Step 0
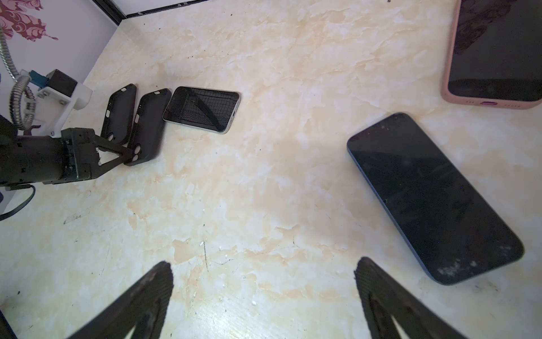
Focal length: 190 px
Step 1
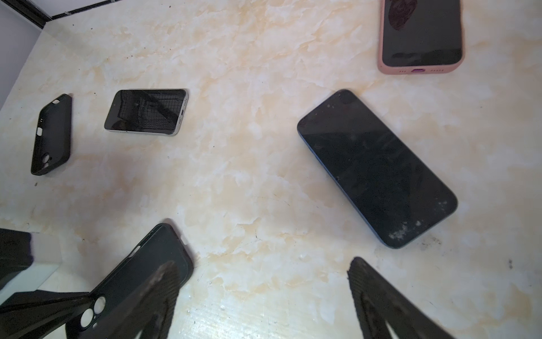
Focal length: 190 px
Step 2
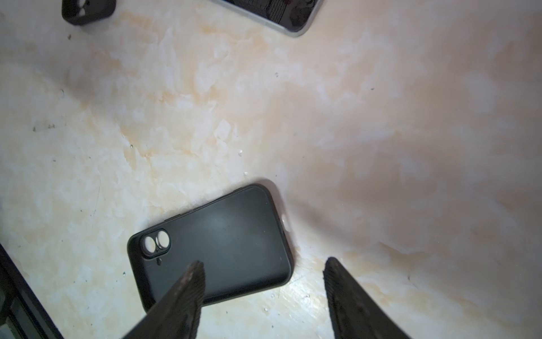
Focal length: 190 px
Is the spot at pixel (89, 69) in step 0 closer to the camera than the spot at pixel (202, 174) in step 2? nope
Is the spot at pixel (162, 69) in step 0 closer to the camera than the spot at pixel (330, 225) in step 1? nope
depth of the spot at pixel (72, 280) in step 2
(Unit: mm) 222 mm
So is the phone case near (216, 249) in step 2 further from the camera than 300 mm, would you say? nope
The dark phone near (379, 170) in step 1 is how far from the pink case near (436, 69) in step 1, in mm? 118 mm
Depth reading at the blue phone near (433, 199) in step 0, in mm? 174 mm
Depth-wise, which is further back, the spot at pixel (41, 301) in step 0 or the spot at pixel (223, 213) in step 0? the spot at pixel (41, 301) in step 0
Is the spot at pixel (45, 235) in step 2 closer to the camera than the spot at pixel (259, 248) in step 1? nope
